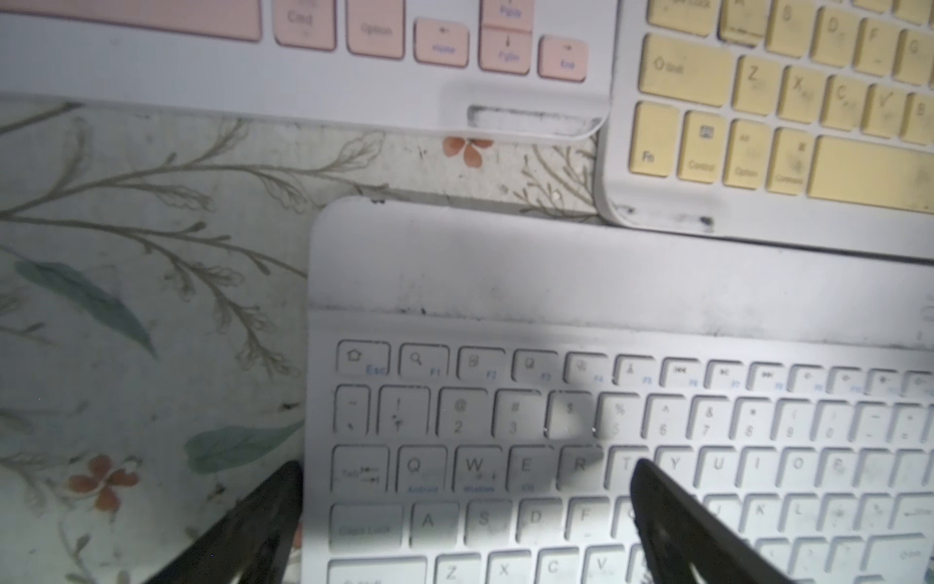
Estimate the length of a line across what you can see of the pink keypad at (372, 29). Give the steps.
Real size ~ 1.4 cm
Edges: (347, 29), (404, 29)
Size in the image = 404 - 347 = 57 px
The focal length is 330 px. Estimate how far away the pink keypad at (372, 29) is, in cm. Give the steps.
Depth = focal length * real size / size in the image = 330 * 1.4 / 57 = 8.1 cm
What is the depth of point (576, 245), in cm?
9.7
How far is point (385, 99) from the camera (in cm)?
8.5
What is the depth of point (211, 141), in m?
0.082
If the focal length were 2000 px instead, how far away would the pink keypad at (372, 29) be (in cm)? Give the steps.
Depth = focal length * real size / size in the image = 2000 * 1.4 / 57 = 49.1 cm
